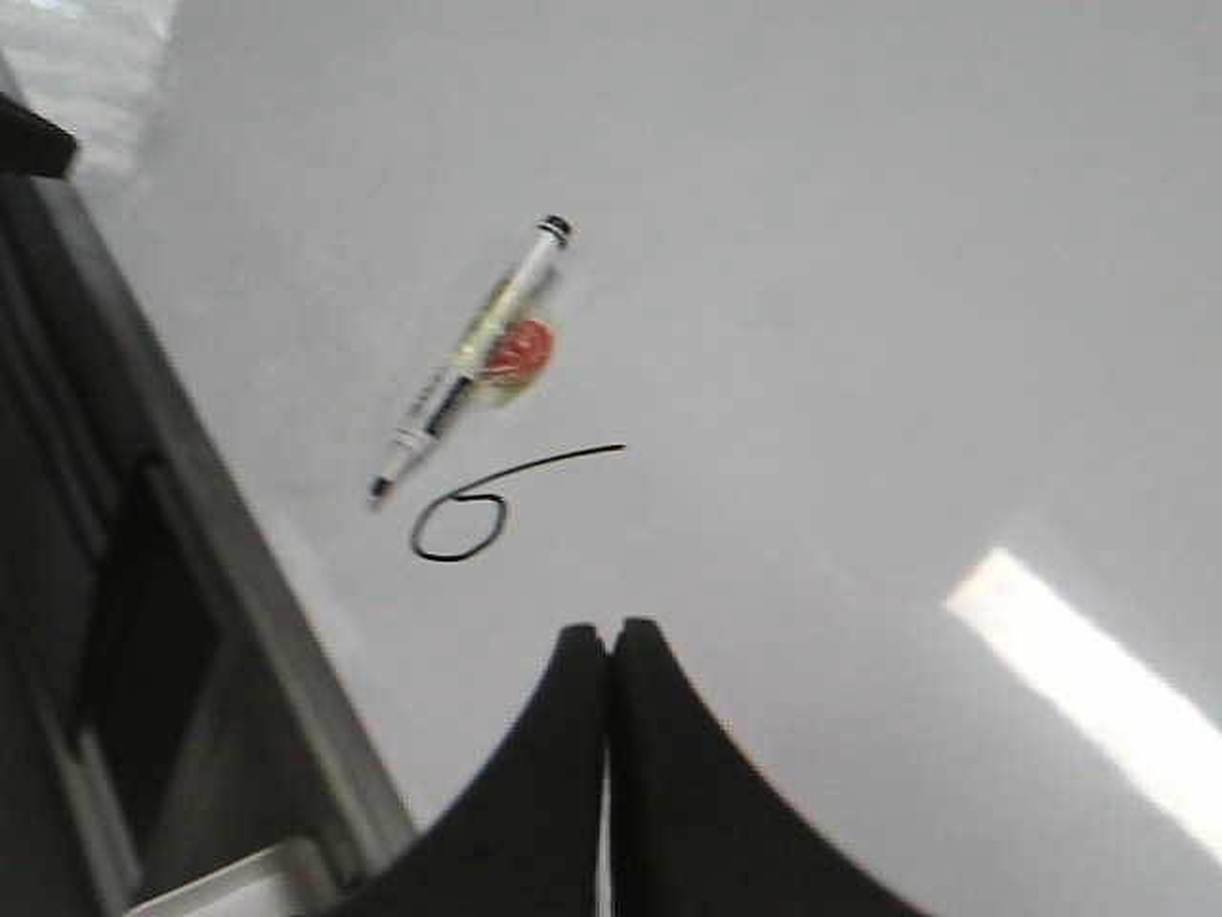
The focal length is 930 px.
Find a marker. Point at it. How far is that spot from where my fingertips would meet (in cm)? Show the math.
Where the fingertips would meet: pixel (623, 692), depth ≈ 11.7 cm
Marker: pixel (443, 396), depth ≈ 39.1 cm
Forward = object depth − fingertip depth = 39.1 − 11.7 = 27.4 cm
Right of the fingertips ≈ -7.4 cm
Down from the fingertips ≈ -5.0 cm
Straight-line distance = √(forward² + right² + down²) = √(27.4² + (-7.4)² + (-5.0)²) = 28.8 cm
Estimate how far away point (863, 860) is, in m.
0.286
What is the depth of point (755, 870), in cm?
6.6
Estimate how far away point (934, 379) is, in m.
0.350
